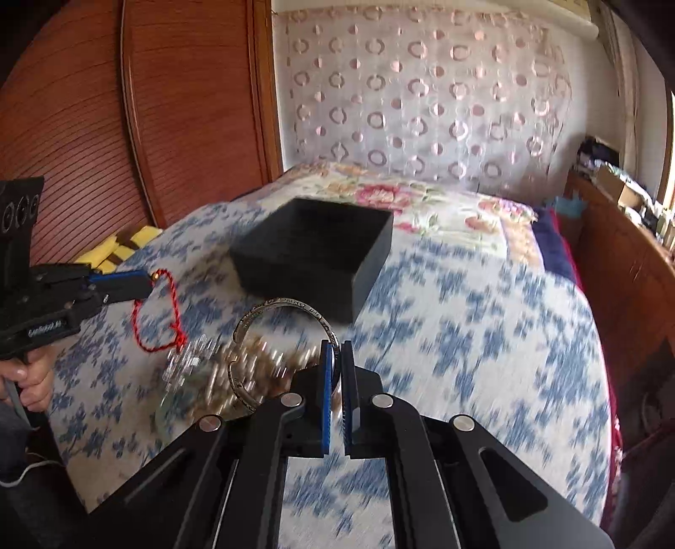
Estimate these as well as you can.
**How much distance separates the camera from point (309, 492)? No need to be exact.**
The depth is 13 cm.

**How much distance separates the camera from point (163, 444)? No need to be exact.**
The depth is 14 cm.

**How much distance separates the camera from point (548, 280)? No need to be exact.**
The depth is 26 cm.

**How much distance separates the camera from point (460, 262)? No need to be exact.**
The depth is 29 cm.

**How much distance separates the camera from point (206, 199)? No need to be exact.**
The depth is 101 cm.

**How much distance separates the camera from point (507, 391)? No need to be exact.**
The depth is 16 cm.

